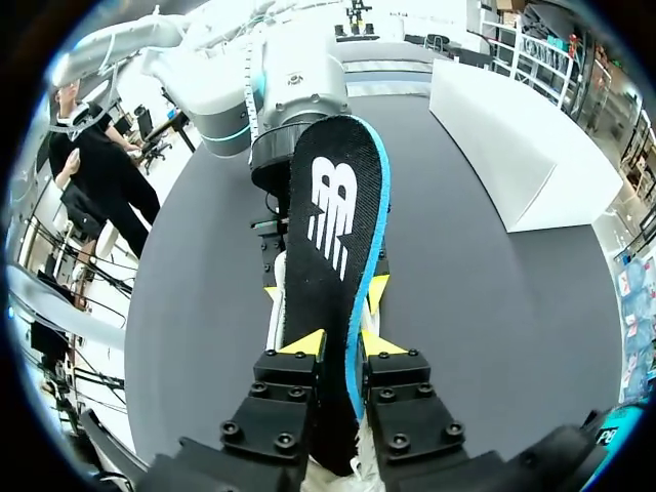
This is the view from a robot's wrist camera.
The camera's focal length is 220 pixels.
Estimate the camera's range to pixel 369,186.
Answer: 9.2 centimetres
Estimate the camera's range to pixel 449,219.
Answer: 26.2 centimetres
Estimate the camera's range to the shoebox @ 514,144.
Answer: 18.0 centimetres
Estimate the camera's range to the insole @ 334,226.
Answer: 10.7 centimetres
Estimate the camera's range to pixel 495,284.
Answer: 21.2 centimetres
